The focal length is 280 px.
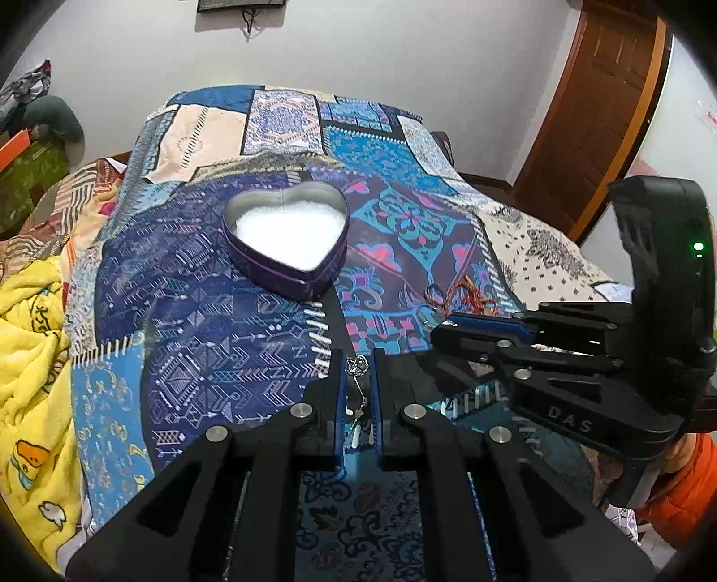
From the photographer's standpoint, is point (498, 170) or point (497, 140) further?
point (498, 170)

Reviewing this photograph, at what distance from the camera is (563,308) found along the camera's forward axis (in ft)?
0.46

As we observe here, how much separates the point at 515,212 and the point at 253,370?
0.42 m

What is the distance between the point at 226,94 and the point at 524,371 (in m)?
0.76

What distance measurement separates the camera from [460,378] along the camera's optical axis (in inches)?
7.11

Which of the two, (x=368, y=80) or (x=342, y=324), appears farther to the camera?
(x=368, y=80)

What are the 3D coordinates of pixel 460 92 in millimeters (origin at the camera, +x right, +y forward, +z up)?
(618, 1294, 1206)

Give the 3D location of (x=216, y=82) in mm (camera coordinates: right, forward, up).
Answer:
(-681, 901, 981)

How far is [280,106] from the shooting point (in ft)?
1.81

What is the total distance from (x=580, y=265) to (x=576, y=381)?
1.028ft

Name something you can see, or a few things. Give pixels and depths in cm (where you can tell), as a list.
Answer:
- wooden door [596,112]
- plain ring [434,293]
- heart-shaped tin [287,240]: 19.5 cm
- small silver pendant [357,366]: 16.6 cm
- red cord bracelet [471,298]
- yellow blanket [32,358]

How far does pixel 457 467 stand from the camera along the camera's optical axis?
0.177ft

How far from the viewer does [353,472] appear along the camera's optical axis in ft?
0.39

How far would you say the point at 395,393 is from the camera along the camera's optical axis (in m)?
0.09

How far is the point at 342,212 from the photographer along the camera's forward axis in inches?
8.34

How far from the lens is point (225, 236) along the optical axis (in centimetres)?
18.4

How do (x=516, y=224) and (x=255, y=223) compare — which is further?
(x=516, y=224)

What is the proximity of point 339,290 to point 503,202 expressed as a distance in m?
2.08
